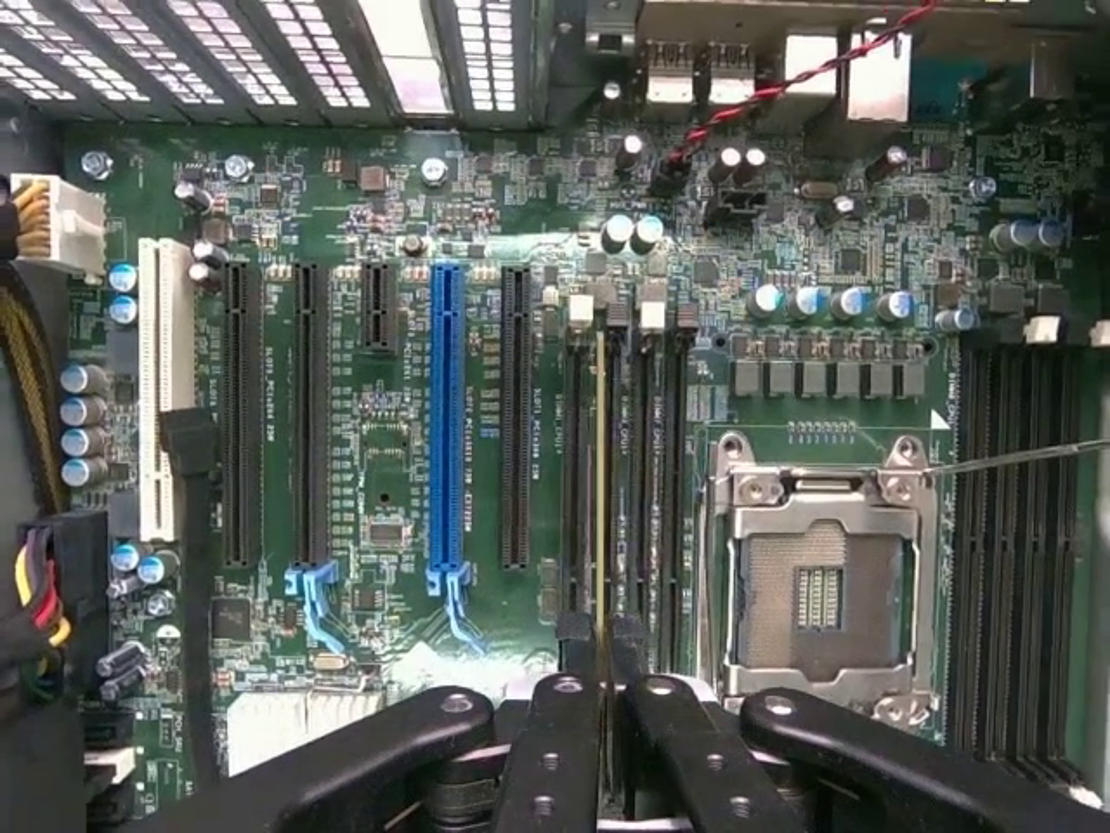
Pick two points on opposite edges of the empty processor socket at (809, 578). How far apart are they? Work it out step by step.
Real size ≈ 6.8 cm
Endpoints: (725, 578), (935, 580)
Apparent size = √((935 − 725)² + (580 − 578)²) = 210 px
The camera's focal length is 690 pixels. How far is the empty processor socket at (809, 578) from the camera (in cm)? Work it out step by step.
Distance from the camera = focal length × real size ÷ apparent size = 690 × 6.8 ÷ 210 = 22.3 cm
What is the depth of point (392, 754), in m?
0.087
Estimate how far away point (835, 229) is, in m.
0.211
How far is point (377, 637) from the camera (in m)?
0.210
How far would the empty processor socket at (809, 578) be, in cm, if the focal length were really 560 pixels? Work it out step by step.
Distance from the camera = focal length × real size ÷ apparent size = 560 × 6.8 ÷ 210 = 18.1 cm
